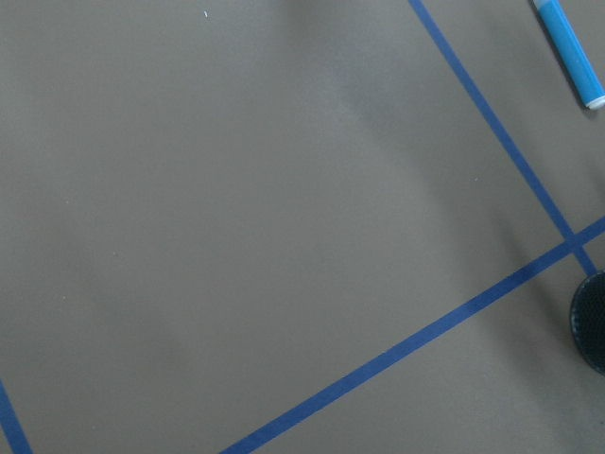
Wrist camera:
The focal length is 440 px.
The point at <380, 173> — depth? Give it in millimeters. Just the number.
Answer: 332
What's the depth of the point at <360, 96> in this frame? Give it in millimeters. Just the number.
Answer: 343
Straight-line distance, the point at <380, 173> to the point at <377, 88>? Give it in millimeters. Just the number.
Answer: 70
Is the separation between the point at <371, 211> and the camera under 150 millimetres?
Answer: No.
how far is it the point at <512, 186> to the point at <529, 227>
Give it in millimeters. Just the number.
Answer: 34
